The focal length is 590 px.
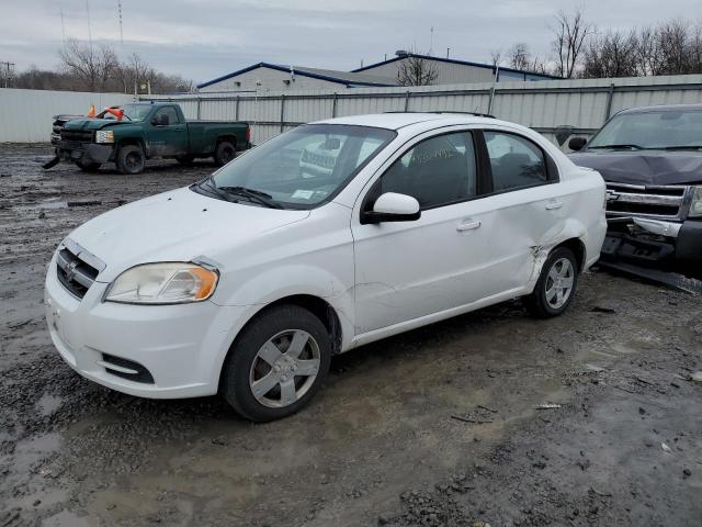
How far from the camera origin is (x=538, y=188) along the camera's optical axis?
4707mm

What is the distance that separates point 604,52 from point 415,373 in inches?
1768

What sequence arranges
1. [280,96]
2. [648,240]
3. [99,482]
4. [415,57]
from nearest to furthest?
[99,482] → [648,240] → [280,96] → [415,57]

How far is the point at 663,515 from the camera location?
2656 millimetres

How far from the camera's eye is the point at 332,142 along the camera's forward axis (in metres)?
4.17

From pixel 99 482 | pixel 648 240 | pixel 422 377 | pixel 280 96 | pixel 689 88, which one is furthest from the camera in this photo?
pixel 280 96

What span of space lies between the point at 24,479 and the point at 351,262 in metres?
2.00

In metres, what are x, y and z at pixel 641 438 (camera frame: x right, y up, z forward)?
(1.63, -0.98, 3.29)

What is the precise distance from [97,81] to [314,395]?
59.2 m

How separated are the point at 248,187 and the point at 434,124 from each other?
4.54 feet

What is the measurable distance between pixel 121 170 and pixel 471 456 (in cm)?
1448

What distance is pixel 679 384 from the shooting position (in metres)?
3.97

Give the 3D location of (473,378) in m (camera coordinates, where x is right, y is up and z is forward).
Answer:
(0.84, -0.78, 4.00)

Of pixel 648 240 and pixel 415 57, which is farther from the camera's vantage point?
pixel 415 57

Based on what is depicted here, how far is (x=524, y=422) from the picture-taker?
3438mm

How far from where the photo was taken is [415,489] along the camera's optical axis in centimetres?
281

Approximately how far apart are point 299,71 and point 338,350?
31625mm

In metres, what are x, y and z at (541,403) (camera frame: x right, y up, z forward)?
(1.19, -0.88, 3.67)

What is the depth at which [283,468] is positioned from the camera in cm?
296

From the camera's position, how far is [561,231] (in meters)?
4.83

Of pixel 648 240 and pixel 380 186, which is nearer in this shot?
pixel 380 186

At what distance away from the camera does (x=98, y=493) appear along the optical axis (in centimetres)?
273

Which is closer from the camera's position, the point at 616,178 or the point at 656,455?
the point at 656,455
